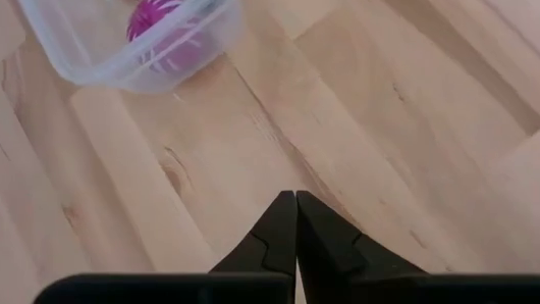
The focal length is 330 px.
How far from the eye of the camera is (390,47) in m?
0.237

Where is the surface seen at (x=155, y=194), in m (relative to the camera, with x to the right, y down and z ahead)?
(-0.090, 0.033, 0.259)

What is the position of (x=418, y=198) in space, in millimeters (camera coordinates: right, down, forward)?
(99, 31, 221)

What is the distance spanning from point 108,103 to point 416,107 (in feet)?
0.798

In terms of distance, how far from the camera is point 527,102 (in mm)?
215

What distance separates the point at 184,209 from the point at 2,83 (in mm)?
219

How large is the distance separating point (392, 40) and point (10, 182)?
0.338 metres

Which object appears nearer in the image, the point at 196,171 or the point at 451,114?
the point at 451,114

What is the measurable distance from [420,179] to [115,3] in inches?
11.33

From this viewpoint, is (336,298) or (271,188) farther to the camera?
(271,188)

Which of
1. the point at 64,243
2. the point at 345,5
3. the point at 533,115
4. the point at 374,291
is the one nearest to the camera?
the point at 374,291

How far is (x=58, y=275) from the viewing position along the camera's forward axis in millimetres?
268

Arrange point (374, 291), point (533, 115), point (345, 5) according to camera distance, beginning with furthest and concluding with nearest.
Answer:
point (345, 5) > point (533, 115) > point (374, 291)

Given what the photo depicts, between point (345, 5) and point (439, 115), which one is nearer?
point (439, 115)

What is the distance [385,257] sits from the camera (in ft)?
0.213

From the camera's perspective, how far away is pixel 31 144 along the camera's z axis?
11.37 inches

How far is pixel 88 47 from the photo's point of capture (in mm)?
289

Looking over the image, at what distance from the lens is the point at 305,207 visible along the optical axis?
92mm

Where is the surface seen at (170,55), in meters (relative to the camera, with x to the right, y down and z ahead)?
(-0.064, -0.062, 0.214)

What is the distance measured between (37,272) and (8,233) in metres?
0.045

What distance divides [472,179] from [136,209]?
24.4 centimetres

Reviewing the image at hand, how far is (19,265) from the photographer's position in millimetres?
276

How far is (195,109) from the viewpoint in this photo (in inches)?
10.30
